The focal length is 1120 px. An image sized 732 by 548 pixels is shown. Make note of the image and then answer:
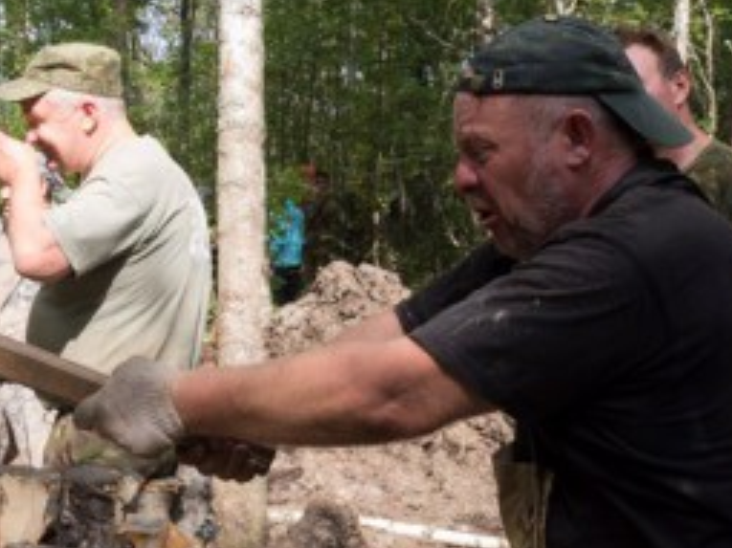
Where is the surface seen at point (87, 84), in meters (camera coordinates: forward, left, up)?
(3.69, 0.94, 0.64)

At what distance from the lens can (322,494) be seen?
25.3 feet

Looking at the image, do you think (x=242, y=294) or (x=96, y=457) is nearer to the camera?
(x=96, y=457)

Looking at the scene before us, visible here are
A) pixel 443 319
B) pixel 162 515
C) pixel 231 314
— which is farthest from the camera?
pixel 231 314

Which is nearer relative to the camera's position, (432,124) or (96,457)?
(96,457)

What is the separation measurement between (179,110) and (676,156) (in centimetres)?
1022

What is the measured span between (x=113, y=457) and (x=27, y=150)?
3.42 feet

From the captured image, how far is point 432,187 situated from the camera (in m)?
17.5

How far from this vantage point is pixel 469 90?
6.23ft

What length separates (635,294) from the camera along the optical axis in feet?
5.60

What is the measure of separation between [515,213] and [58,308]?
2.13 meters

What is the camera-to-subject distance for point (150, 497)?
304 centimetres

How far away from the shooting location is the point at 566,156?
6.21 ft

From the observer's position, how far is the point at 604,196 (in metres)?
1.89

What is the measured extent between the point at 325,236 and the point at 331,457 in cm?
958

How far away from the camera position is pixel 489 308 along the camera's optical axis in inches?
65.8

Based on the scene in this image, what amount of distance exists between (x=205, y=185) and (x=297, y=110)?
663cm

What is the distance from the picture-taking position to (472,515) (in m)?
8.10

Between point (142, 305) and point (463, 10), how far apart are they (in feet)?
49.3

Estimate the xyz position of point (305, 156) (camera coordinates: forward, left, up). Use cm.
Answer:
(1915, 107, 200)

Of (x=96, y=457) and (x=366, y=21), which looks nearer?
(x=96, y=457)

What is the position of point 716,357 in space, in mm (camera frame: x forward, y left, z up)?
(1821, -538, -131)

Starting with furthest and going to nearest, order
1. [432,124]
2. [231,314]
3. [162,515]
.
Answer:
[432,124] > [231,314] > [162,515]
